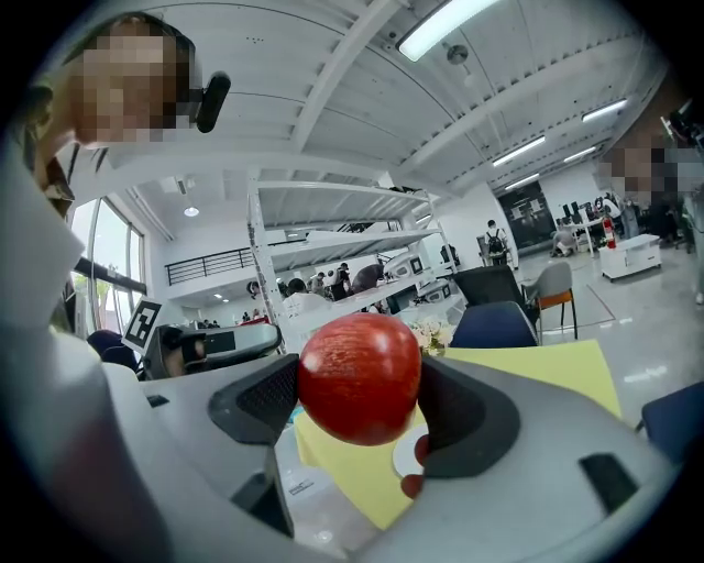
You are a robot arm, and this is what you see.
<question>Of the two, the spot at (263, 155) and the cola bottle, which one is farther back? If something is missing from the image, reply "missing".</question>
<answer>missing</answer>
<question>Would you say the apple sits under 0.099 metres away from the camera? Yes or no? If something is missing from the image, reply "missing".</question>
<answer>Yes</answer>
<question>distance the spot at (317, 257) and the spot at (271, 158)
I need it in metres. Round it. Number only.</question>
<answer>1.2</answer>
